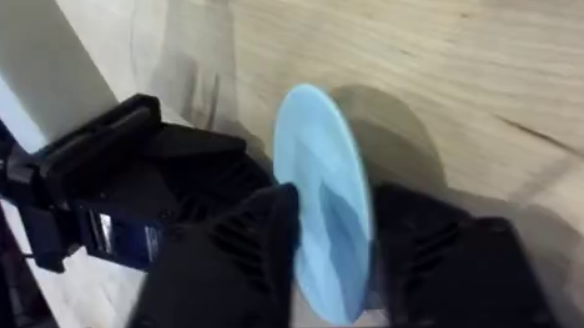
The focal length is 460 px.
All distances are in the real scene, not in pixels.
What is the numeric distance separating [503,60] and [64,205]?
0.678ft

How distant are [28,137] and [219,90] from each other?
0.121 metres

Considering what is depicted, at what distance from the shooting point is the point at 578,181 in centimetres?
15.5

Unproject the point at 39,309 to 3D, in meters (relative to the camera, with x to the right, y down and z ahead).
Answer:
(-1.319, 0.767, 2.537)

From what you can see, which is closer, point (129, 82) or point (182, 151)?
point (182, 151)

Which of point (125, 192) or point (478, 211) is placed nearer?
point (478, 211)

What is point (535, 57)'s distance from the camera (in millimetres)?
164

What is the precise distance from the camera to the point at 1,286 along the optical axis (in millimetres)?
2414

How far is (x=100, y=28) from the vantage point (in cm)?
47.0

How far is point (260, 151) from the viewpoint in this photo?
290 millimetres

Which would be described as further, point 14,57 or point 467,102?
point 14,57

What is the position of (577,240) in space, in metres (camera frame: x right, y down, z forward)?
(0.103, 0.028, 0.156)

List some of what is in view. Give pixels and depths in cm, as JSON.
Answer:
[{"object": "plate", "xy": [327, 210], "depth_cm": 22.0}]

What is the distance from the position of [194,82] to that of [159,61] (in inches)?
2.26

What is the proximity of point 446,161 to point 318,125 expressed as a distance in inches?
2.38

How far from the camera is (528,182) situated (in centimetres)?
16.8

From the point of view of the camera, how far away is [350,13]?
230 mm

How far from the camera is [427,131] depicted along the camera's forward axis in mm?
200
